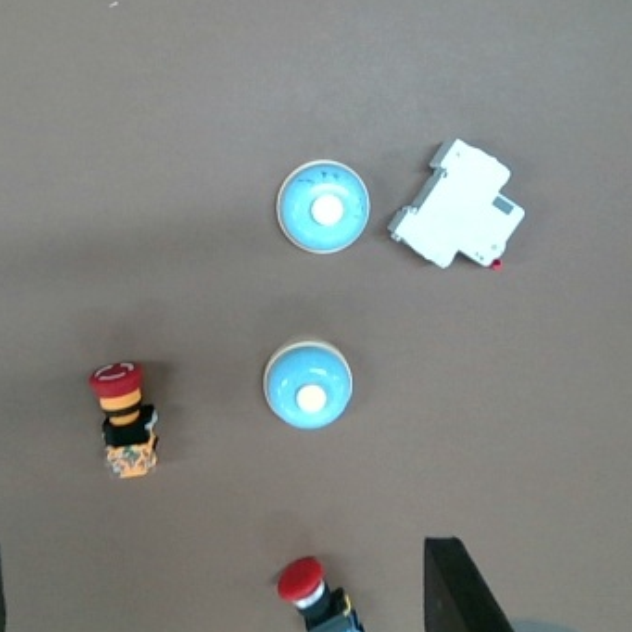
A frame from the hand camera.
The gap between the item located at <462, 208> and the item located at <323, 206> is 15 mm.
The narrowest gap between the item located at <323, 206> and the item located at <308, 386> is 65 mm.
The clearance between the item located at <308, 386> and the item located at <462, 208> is 86 mm.
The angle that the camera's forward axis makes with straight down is 12°.
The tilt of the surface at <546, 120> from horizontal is 0°.
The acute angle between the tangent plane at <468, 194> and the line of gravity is 89°.
